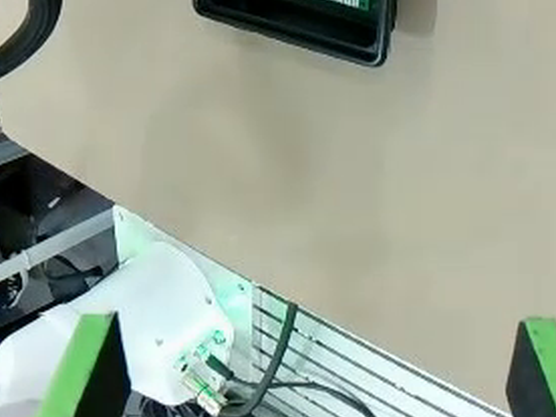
Question: Q: distance between point 17,375 and point 510,7?
[A] 0.952 meters
[B] 0.578 meters
Answer: [B] 0.578 meters

Question: Report the depth value at point 514,218.
[A] 0.117 meters
[B] 0.369 meters
[C] 0.208 meters
Answer: [B] 0.369 meters

Question: Is point 510,7 at less than 0.64 meters from the camera?
[A] No
[B] Yes
Answer: [B] Yes

Question: Which has the larger distance to the camera, point 468,188 or point 198,345?
[A] point 468,188
[B] point 198,345
Answer: [B] point 198,345

